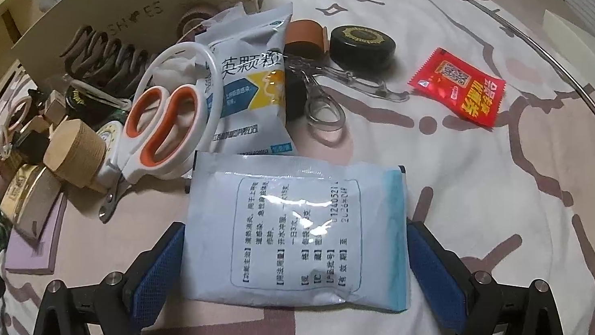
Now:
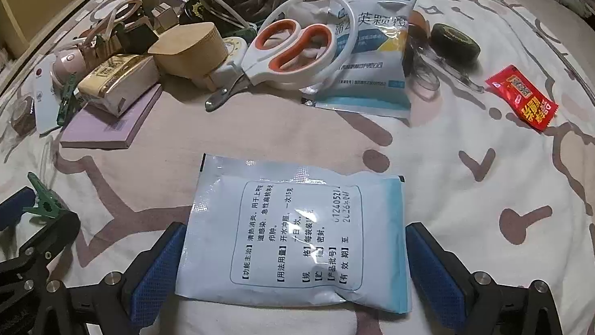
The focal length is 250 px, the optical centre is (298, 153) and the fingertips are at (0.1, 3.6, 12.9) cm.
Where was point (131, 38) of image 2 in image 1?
[24, 151]
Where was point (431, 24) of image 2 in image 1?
[330, 31]
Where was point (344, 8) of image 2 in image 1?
[206, 58]
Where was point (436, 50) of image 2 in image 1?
[339, 63]
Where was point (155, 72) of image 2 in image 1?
[54, 182]
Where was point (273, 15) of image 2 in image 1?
[141, 86]
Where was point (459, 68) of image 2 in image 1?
[372, 77]
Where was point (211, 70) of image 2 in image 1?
[94, 174]
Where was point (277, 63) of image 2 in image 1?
[148, 152]
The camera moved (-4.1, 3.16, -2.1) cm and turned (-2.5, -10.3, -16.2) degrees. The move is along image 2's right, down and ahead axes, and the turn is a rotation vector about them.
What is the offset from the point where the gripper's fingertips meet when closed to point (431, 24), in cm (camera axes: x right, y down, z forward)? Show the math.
Same point in image 1: (330, 31)
Lens distortion: too large to triangulate
Depth ≈ 20.2 cm
Right of the camera ≈ 13.5 cm
Down from the camera ≈ -13.0 cm
Offset = (right, down, depth) − fingertips = (13.5, -13.0, 20.2) − (0.1, 3.6, 12.9) = (13.4, -16.6, 7.3) cm
Would closing now pinch that exact spot? no
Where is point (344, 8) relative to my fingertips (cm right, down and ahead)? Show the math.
Same point in image 1: (206, 58)
Lens distortion: too large to triangulate
Depth ≈ 14.3 cm
Right of the camera ≈ 3.1 cm
Down from the camera ≈ -9.5 cm
Offset = (right, down, depth) − fingertips = (3.1, -9.5, 14.3) − (0.1, 3.6, 12.9) = (3.0, -13.1, 1.4) cm
Would closing now pinch that exact spot? no
